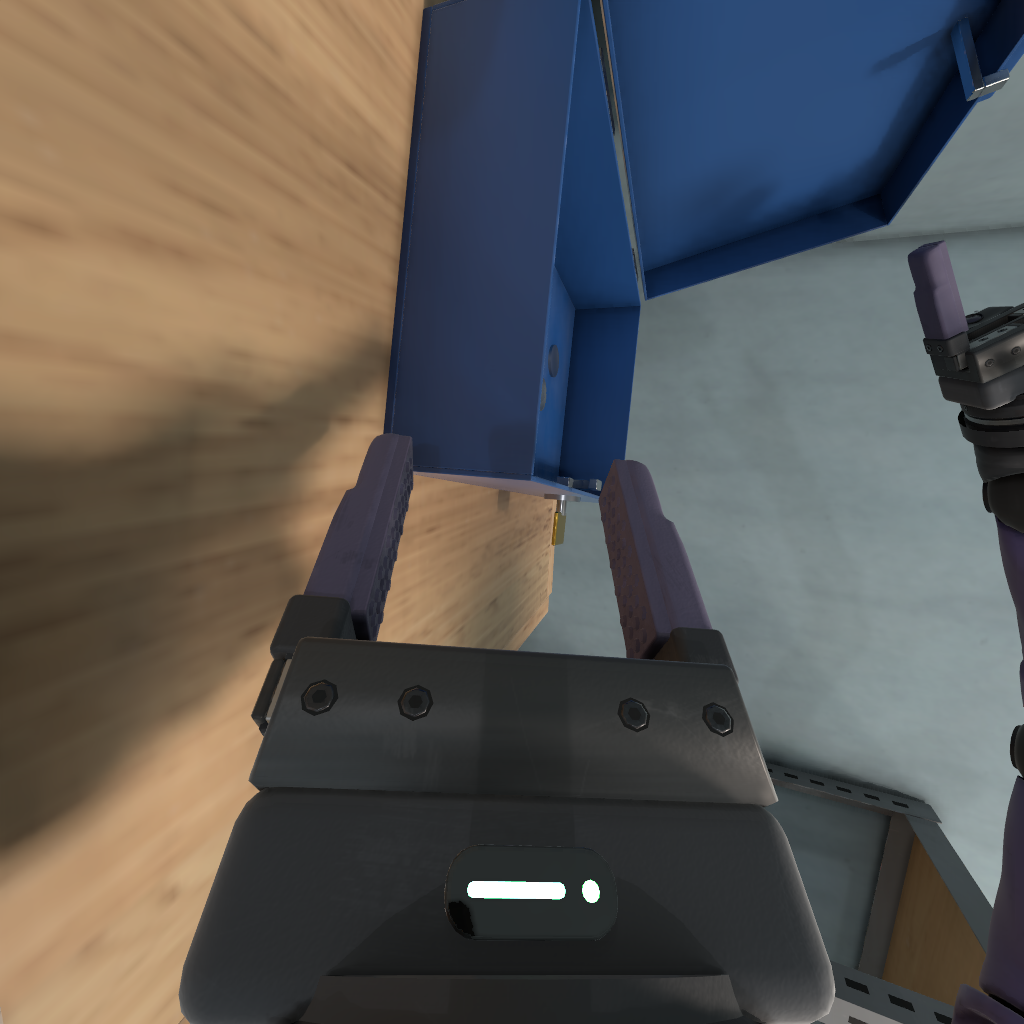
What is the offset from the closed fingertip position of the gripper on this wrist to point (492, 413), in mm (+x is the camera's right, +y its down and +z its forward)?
(-6, -21, 23)

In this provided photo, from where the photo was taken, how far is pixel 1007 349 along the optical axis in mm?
258

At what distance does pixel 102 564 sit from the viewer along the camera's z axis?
90 mm

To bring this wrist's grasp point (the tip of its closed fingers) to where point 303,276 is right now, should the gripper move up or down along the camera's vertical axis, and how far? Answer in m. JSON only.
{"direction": "up", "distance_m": 0.055}

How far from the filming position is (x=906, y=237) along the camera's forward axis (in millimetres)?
631

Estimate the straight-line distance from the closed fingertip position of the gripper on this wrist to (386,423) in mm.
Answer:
64

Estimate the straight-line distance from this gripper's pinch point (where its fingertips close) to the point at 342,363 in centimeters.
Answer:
6.7

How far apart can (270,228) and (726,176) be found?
0.294m

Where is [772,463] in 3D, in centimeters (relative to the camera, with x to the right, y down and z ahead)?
(42.2, -7.9, 73.1)

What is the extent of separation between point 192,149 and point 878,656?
953mm

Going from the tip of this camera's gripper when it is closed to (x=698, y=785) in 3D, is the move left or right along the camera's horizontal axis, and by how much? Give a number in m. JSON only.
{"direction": "right", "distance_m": 0.025}

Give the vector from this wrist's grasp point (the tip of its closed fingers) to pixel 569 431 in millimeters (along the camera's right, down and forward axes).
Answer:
(51, -59, 267)

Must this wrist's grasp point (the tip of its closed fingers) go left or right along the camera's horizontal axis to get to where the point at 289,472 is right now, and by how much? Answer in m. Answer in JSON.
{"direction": "left", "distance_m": 0.064}

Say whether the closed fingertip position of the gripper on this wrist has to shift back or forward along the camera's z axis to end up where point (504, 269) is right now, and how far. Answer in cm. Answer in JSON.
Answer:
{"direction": "forward", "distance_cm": 2.3}

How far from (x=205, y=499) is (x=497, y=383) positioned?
9.1 cm

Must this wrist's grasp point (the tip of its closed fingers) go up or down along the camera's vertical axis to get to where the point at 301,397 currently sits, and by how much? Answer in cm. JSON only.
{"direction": "up", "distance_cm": 2.1}

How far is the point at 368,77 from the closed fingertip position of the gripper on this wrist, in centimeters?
13.5

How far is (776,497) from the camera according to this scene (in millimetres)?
736

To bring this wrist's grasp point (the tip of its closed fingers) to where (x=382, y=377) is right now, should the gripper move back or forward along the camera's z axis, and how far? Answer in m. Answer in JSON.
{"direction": "forward", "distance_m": 0.035}

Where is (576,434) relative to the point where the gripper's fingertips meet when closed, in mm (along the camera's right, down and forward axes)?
(57, -56, 265)
